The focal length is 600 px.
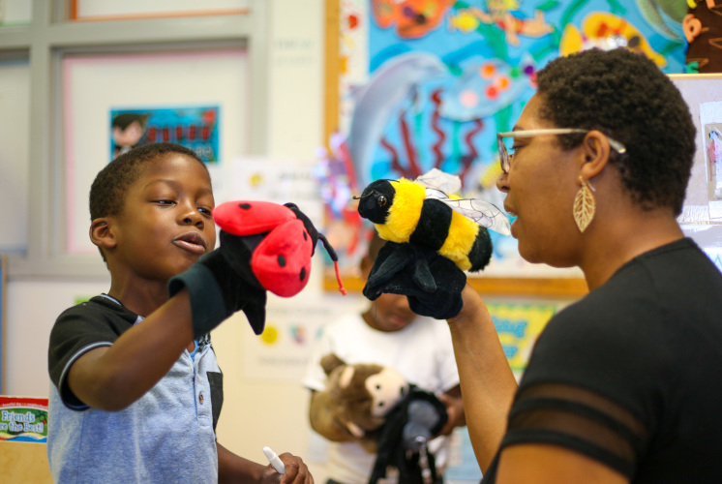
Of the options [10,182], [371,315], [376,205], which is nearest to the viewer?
[376,205]

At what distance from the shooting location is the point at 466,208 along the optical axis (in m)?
1.05

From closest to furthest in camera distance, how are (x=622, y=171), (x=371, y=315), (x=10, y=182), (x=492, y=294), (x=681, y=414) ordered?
1. (x=681, y=414)
2. (x=622, y=171)
3. (x=371, y=315)
4. (x=492, y=294)
5. (x=10, y=182)

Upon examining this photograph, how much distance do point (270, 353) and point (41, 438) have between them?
1.17 metres

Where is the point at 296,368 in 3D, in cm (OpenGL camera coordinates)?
(-26, -51, -241)

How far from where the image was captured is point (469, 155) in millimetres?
2328

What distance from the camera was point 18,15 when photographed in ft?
8.92

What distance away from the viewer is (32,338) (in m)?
2.63

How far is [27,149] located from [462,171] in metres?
1.96

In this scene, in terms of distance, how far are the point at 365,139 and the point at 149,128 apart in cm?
96

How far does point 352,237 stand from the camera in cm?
236

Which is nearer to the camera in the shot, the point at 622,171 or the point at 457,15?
the point at 622,171

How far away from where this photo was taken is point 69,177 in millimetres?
2684

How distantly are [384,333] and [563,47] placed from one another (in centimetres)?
129

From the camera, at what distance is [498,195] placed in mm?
2293

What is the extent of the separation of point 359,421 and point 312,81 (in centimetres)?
138

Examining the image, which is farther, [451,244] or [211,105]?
[211,105]

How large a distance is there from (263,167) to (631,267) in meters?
1.89

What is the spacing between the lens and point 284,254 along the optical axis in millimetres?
784

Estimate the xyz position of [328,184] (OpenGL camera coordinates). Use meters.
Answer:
(-0.13, 0.23, -2.39)

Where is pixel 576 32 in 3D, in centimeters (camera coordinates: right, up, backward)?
(81, 79, -228)

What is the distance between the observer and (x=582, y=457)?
1.95 feet

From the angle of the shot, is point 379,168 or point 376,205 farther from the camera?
point 379,168
